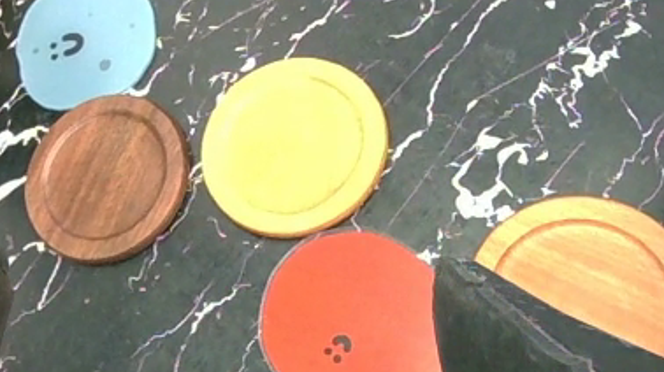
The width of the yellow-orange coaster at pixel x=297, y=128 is 8.9cm.
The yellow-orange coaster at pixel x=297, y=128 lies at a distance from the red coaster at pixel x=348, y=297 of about 8.3cm.
